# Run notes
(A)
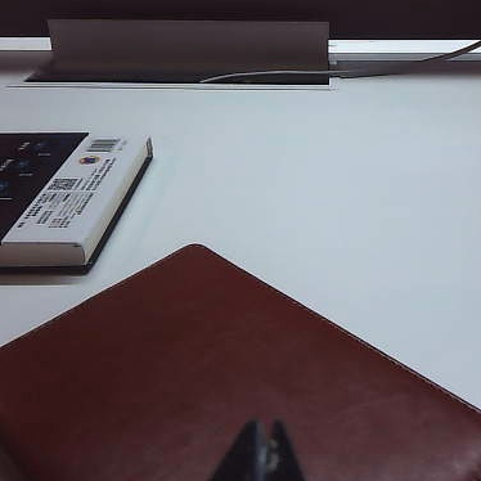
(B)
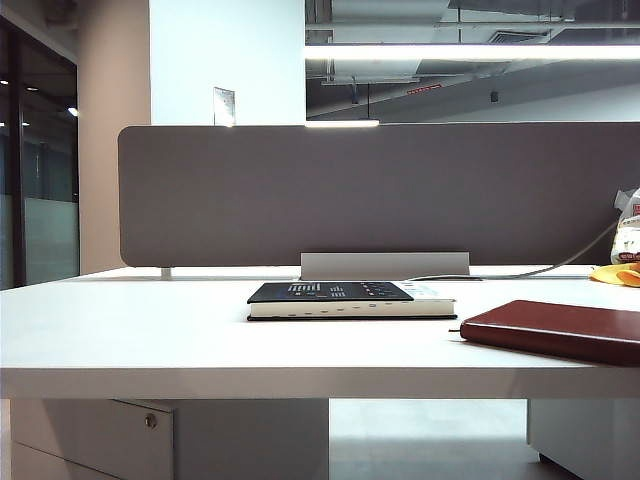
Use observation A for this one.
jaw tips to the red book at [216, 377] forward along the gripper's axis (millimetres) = 128
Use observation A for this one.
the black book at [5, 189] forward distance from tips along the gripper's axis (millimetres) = 306
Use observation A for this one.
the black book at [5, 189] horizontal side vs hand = left
